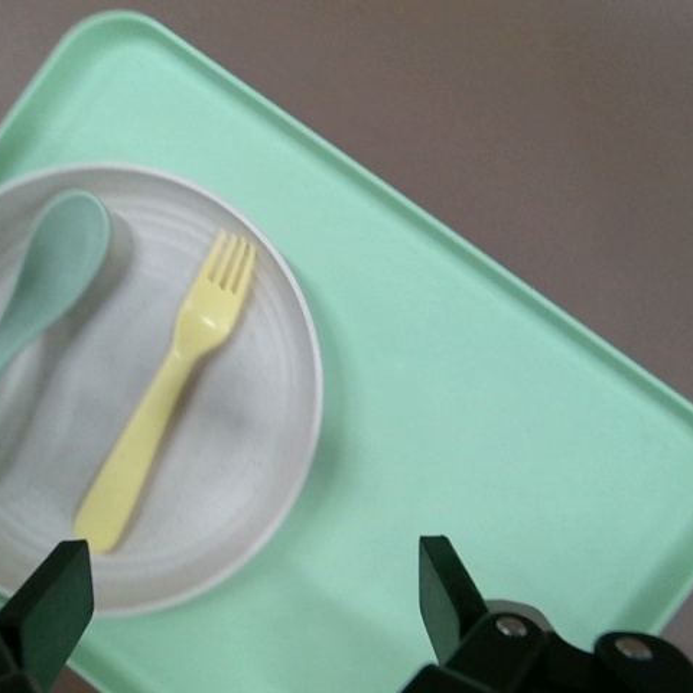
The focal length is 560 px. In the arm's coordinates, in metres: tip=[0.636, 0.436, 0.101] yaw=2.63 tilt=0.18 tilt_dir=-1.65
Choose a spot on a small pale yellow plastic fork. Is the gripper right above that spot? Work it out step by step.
Small pale yellow plastic fork: at (211, 306)
Where the gripper would land: (282, 492)
Offset right in the picture ≈ -0.031 m
Offset up in the picture ≈ 0.084 m
Picture right, in the arm's axes = (cos(yaw), sin(yaw)) = (cos(2.63), sin(2.63)) = (-0.872, 0.490)
Picture up, in the arm's axes = (-sin(yaw), cos(yaw)) = (-0.490, -0.872)
Move = offset right * picture right + offset up * picture up = -0.031 * (-0.872, 0.490) + 0.084 * (-0.490, -0.872) = (-0.014, -0.088) m
New position = tip + move = (0.636, 0.436) + (-0.014, -0.088) = (0.622, 0.348) m
Length of the move = sqrt((-0.014)^2 + (-0.088)^2) = 0.089 m
Lined up (within 0.02 m)? 0.089 >= 0.02, so no
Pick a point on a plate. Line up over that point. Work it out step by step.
Plate: at (234, 458)
Where the gripper would land: (282, 492)
Offset right in the picture ≈ -0.023 m
Offset up in the picture ≈ 0.013 m
Picture right, in the arm's axes = (cos(yaw), sin(yaw)) = (cos(2.63), sin(2.63)) = (-0.872, 0.490)
Picture up, in the arm's axes = (-sin(yaw), cos(yaw)) = (-0.490, -0.872)
Move = offset right * picture right + offset up * picture up = -0.023 * (-0.872, 0.490) + 0.013 * (-0.490, -0.872) = (0.014, -0.023) m
New position = tip + move = (0.636, 0.436) + (0.014, -0.023) = (0.650, 0.413) m
Length of the move = sqrt(0.014^2 + (-0.023)^2) = 0.027 m
Lined up before the move (within 0.02 m)? 0.027 >= 0.02, so no
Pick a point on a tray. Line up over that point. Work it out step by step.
Tray: at (487, 425)
Where the gripper would land: (282, 492)
Offset right in the picture ≈ 0.094 m
Offset up in the picture ≈ 0.027 m
Picture right, in the arm's axes = (cos(yaw), sin(yaw)) = (cos(2.63), sin(2.63)) = (-0.872, 0.490)
Picture up, in the arm's axes = (-sin(yaw), cos(yaw)) = (-0.490, -0.872)
Move = offset right * picture right + offset up * picture up = 0.094 * (-0.872, 0.490) + 0.027 * (-0.490, -0.872) = (-0.095, 0.023) m
New position = tip + move = (0.636, 0.436) + (-0.095, 0.023) = (0.541, 0.459) m
Length of the move = sqrt((-0.095)^2 + 0.023^2) = 0.098 m
Lined up before the move (within 0.02 m)? 0.098 >= 0.02, so no
